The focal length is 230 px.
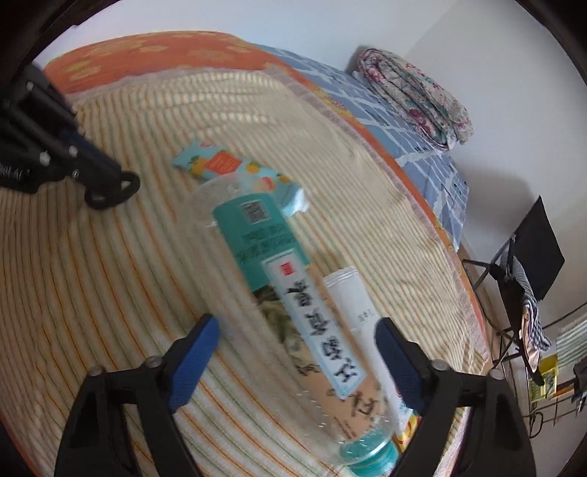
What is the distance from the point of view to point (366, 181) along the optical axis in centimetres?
25.4

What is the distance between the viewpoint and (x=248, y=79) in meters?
0.250

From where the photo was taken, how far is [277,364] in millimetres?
121

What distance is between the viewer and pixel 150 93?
15.9 centimetres

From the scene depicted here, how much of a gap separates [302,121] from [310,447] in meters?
0.326

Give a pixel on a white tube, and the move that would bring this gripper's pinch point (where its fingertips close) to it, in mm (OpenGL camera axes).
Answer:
(352,297), offset (38, 7, -21)

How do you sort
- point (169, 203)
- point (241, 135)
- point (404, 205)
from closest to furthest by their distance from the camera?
point (169, 203)
point (241, 135)
point (404, 205)

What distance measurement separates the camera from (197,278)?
12.0 cm

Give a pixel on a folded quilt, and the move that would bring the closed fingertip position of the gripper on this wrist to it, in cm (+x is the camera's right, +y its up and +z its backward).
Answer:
[414,95], offset (62.1, 87.1, -71.0)

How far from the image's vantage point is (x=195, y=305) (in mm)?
114

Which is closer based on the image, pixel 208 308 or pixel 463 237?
pixel 208 308

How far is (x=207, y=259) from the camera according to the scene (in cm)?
12.8

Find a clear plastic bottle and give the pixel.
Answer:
[289, 293]

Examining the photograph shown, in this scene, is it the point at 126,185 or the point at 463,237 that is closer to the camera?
the point at 126,185

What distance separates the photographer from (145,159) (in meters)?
0.131

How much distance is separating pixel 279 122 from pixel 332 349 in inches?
9.47

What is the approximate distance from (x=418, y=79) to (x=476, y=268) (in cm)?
134.0

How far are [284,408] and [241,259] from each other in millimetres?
93

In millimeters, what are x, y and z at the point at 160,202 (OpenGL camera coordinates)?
(-89, 34, -126)

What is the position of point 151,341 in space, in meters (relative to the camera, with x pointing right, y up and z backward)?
(-0.075, -0.044, -0.093)
